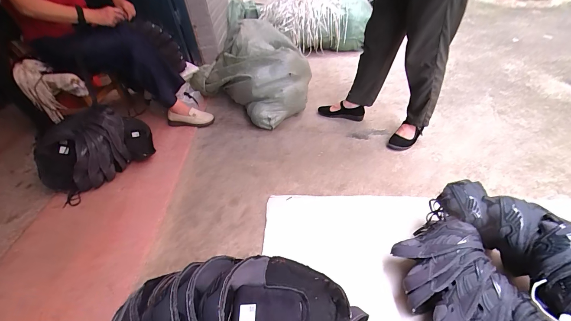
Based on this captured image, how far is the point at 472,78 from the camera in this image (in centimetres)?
185.0

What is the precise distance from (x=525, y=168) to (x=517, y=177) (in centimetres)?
8.0

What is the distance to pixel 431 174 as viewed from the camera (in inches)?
44.01

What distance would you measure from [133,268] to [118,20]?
1128 mm

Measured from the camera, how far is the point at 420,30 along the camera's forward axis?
1004 mm

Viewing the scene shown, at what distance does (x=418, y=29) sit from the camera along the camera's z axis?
100.7 cm

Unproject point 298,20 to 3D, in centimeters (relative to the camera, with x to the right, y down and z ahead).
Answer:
(10.3, -109.7, 215.2)

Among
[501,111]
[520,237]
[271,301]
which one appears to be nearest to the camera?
[271,301]

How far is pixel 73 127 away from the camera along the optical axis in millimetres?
1211

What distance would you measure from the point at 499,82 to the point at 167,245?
6.917 feet

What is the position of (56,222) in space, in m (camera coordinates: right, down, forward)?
(-0.890, 0.241, 1.070)

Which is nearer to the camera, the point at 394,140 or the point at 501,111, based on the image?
the point at 394,140

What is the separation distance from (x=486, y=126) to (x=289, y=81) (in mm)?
1002

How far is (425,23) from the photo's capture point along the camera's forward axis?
0.97 m

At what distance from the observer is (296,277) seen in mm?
487

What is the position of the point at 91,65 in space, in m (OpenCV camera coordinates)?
(-0.923, -0.455, 1.314)

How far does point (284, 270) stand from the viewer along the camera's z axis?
0.48 m

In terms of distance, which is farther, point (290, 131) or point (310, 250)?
point (290, 131)

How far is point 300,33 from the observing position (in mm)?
2152

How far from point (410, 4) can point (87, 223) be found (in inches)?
56.52

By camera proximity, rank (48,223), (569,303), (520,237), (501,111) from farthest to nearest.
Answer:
(501,111) → (48,223) → (520,237) → (569,303)

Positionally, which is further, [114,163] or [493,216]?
[114,163]

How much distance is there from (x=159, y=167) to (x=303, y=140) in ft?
2.20
